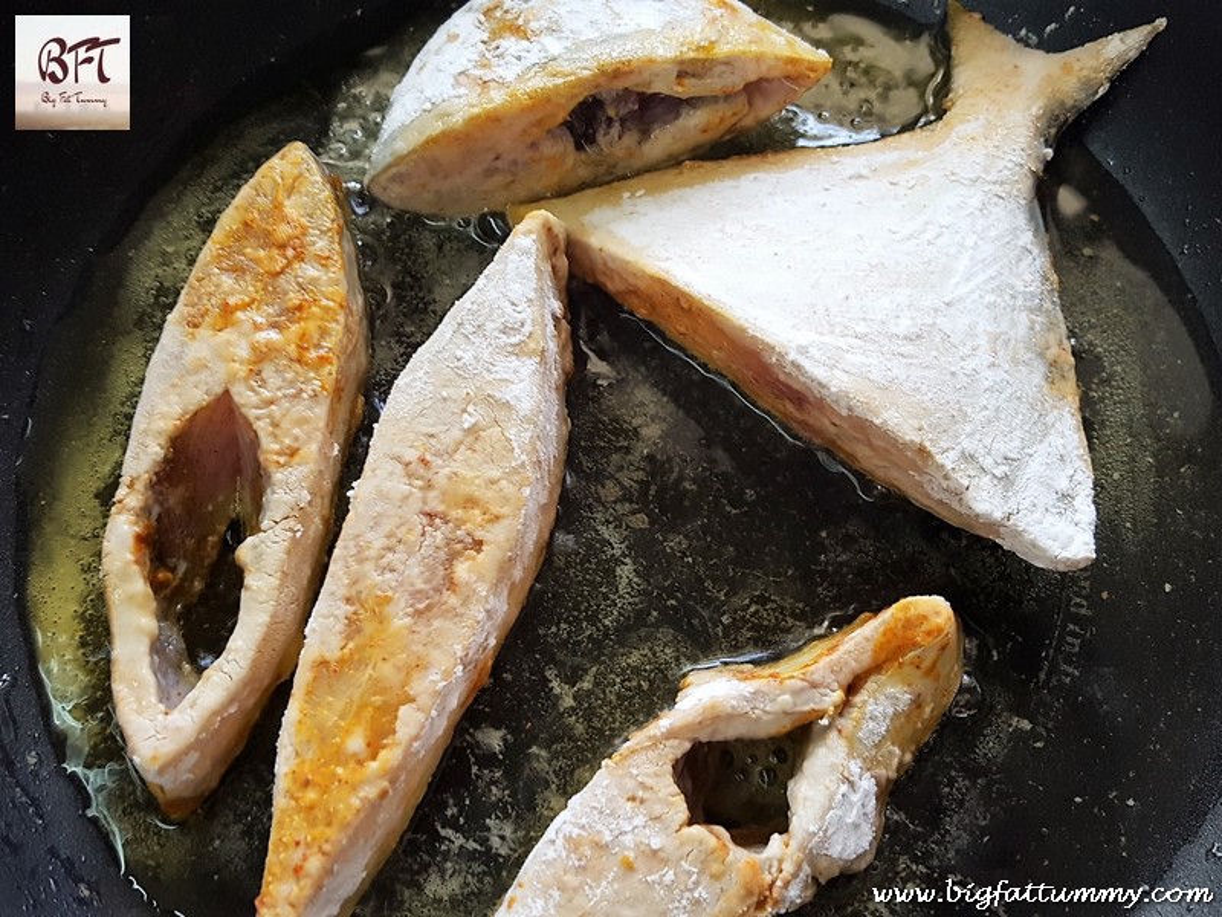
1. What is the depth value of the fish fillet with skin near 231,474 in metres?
0.335 m
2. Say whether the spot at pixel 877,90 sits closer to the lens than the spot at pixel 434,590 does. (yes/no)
no
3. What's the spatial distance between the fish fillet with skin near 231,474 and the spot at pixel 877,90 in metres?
0.161 m
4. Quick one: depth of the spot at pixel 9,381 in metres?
0.357 m
